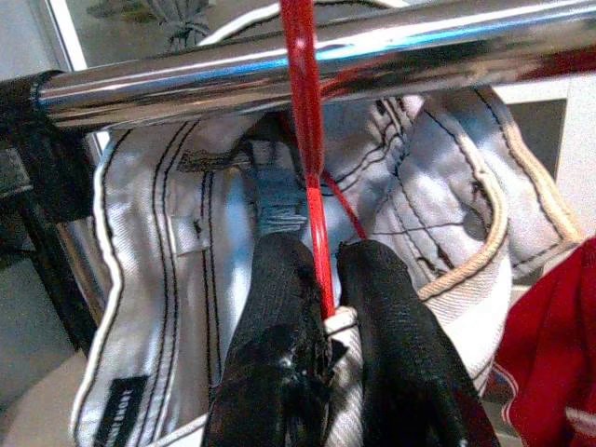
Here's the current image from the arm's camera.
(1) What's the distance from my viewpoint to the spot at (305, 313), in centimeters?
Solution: 6.8 cm
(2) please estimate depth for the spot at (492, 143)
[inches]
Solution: 4.7 in
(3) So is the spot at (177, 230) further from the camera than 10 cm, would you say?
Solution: yes
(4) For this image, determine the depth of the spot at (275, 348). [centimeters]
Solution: 6.1 cm
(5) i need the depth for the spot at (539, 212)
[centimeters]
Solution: 10.8 cm
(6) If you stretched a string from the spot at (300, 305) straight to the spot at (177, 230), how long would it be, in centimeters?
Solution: 9.5 cm
